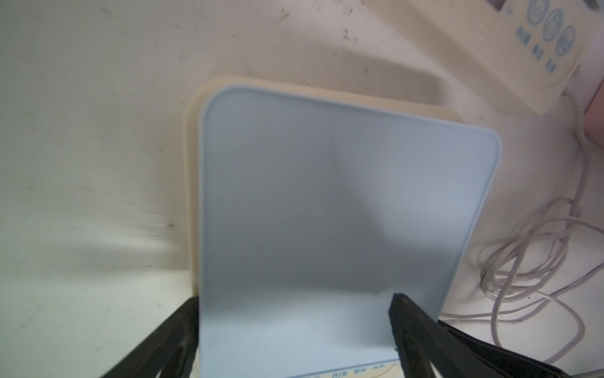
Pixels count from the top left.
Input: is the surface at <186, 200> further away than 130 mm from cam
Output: Nope
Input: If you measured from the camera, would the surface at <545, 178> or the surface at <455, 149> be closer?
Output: The surface at <455, 149>
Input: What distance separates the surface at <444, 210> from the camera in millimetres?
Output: Approximately 99 mm
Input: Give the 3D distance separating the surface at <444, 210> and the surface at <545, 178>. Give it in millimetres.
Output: Approximately 154 mm
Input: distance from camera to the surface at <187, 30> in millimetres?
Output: Approximately 80 mm
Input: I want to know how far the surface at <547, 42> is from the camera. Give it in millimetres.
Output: Approximately 108 mm
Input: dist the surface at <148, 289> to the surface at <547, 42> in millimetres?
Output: Approximately 233 mm
